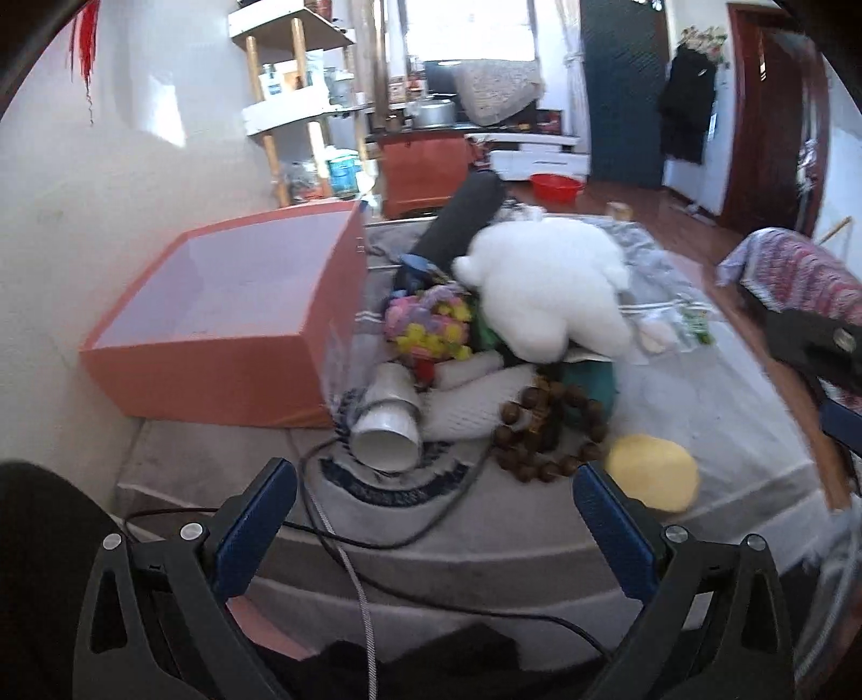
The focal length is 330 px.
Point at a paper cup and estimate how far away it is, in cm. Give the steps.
Position in the image: (384, 438)
Edges: (350, 446), (418, 431)
Size in the image = √((418 - 350)² + (446 - 431)²) = 70 px
Actual size ≈ 5.6 cm
Distance from the camera = focal length × actual size / size in the image = 330 × 5.6 / 70 = 26.4 cm
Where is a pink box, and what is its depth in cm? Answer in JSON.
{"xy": [252, 348], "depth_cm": 20.5}
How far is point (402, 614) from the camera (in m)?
0.180
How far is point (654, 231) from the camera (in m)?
1.517
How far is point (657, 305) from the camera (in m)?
0.390
